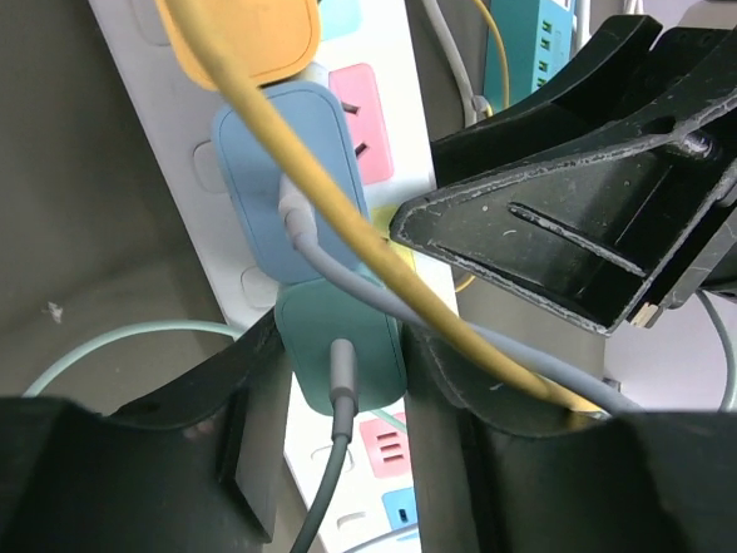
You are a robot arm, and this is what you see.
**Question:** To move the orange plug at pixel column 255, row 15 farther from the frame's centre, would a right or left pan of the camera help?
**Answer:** Right

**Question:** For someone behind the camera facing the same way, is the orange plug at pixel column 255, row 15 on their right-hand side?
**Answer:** No

